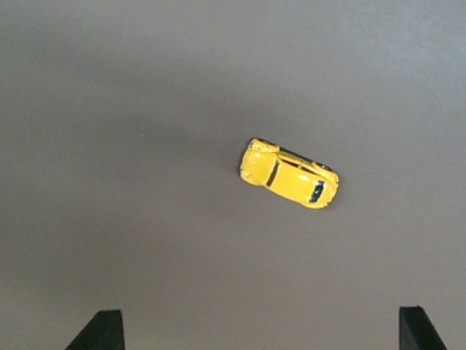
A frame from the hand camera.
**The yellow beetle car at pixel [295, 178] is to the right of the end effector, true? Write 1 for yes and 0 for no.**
1

